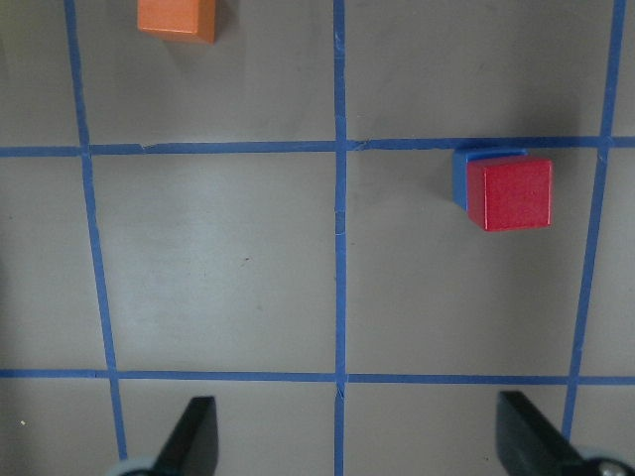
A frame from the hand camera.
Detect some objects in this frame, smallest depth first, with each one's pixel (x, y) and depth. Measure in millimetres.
1. red cube: [509, 192]; 331 mm
2. orange cube: [190, 21]; 362 mm
3. blue cube: [460, 159]; 391 mm

